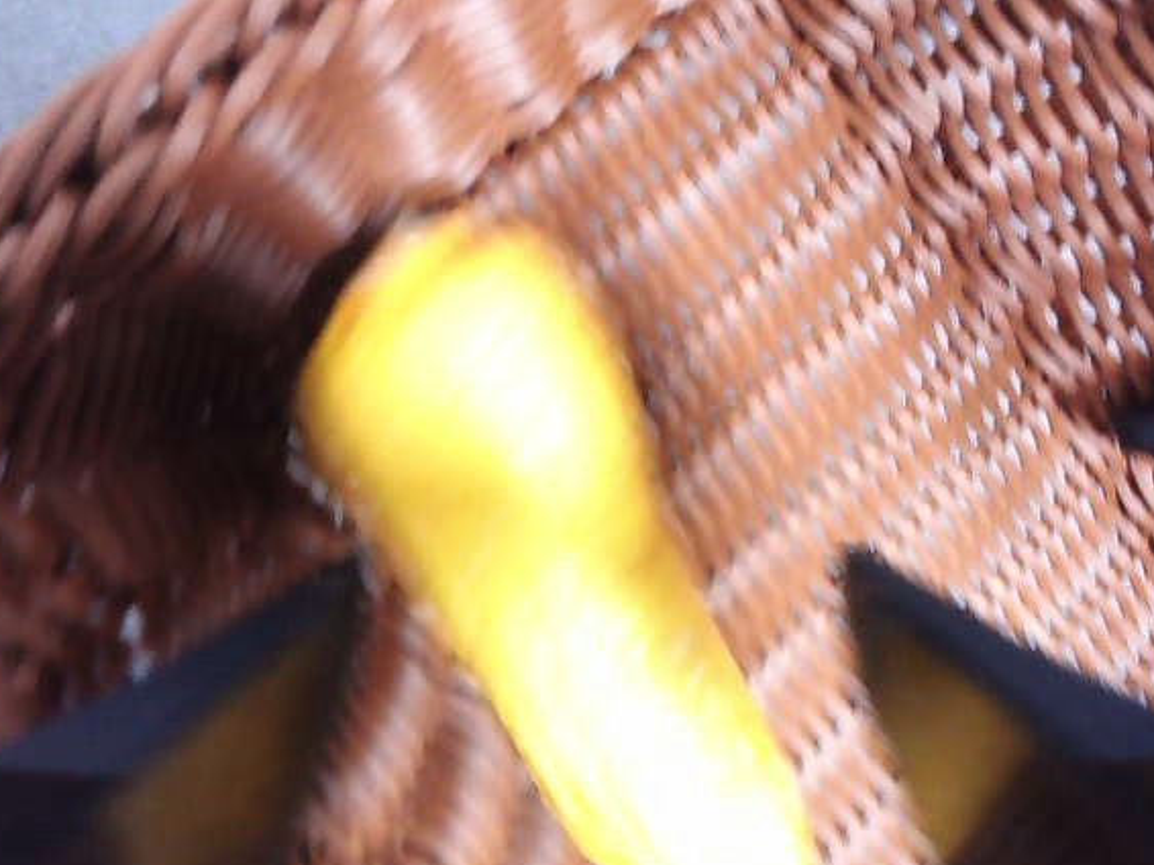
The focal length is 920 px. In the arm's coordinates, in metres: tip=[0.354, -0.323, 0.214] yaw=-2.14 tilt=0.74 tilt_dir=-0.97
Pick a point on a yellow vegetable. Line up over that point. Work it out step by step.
Yellow vegetable: at (527, 574)
Spot straight below the gripper: (480, 620)
Offset right in the picture ≈ 0.009 m
Offset up in the picture ≈ 0.010 m
Picture right, in the arm's axes = (cos(yaw), sin(yaw)) = (cos(-2.14), sin(-2.14)) = (-0.539, -0.842)
Picture up, in the arm's axes = (-sin(yaw), cos(yaw)) = (0.842, -0.539)
Move = offset right * picture right + offset up * picture up = 0.009 * (-0.539, -0.842) + 0.010 * (0.842, -0.539) = (0.004, -0.013) m
Goal = tip + move = (0.354, -0.323) + (0.004, -0.013) = (0.358, -0.336) m
Length of the move = sqrt(0.004^2 + (-0.013)^2) = 0.014 m
Lined up before the move (within 0.02 m)? 0.014 < 0.02, so yes
